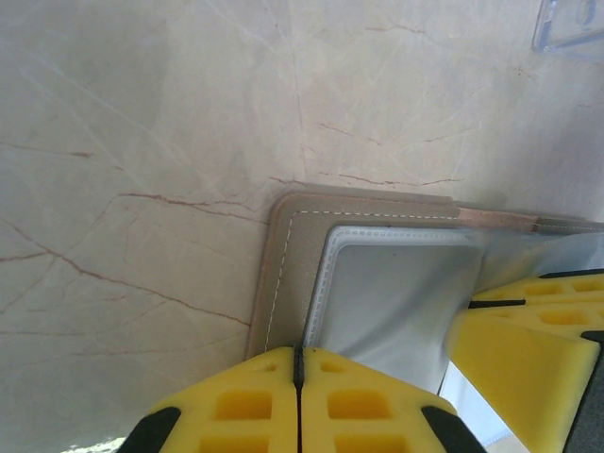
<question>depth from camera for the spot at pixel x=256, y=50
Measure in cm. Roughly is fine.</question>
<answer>7 centimeters</answer>
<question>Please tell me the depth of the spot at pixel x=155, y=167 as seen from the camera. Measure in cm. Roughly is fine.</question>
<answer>7 centimeters</answer>
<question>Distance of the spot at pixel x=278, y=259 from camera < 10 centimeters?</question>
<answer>Yes</answer>
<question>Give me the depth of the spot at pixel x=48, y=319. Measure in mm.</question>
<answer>65 millimeters</answer>
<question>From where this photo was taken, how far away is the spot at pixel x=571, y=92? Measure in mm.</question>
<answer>119 millimeters</answer>
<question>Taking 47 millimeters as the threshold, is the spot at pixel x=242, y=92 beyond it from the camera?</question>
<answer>Yes</answer>
